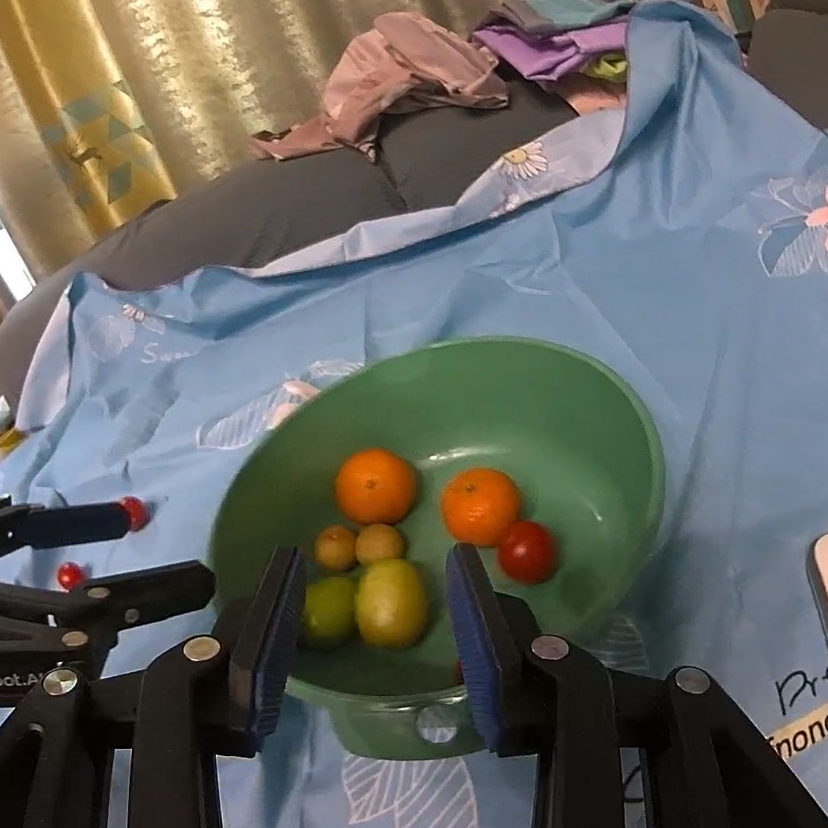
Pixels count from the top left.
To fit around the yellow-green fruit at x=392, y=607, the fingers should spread 3.4 cm.
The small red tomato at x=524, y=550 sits 21.3 cm from the camera.
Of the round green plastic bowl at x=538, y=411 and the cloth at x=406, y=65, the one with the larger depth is the cloth.
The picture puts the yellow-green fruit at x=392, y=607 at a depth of 21.2 cm.
